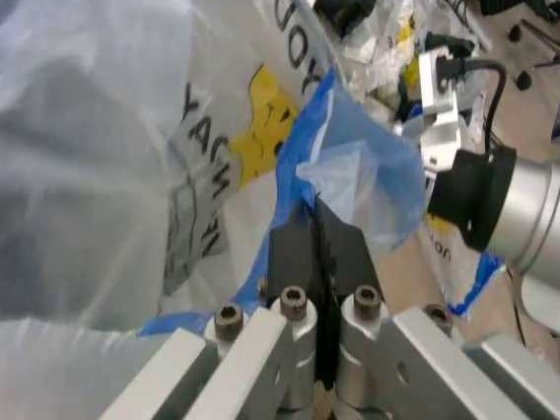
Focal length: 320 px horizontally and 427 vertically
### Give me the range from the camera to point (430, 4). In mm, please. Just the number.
993

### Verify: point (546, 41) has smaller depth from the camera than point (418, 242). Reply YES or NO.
NO

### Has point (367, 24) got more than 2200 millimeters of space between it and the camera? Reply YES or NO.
NO

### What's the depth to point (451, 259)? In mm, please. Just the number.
857

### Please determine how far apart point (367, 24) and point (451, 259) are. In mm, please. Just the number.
537

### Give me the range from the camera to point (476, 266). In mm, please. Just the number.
790

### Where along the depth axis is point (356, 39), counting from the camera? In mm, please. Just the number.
890

